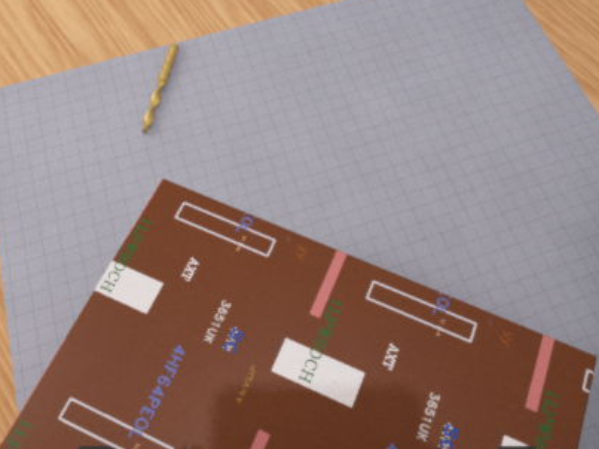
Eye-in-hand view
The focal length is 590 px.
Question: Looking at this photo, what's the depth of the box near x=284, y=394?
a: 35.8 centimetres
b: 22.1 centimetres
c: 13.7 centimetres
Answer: b

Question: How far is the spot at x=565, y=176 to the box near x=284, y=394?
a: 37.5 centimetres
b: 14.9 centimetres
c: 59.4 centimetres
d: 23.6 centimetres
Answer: d

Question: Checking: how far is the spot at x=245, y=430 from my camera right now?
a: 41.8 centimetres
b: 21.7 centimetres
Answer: b

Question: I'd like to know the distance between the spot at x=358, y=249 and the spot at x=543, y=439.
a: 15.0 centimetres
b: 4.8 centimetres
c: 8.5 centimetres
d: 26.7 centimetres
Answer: a

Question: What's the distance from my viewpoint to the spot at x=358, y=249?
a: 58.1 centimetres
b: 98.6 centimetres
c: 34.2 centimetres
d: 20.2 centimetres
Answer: c

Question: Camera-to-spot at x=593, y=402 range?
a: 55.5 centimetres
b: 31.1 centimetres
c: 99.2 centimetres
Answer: b

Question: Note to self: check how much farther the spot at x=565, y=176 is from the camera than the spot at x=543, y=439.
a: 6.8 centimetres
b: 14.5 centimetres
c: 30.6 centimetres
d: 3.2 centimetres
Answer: b

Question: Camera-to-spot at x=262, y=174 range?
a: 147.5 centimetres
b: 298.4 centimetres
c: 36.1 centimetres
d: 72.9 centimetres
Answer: c

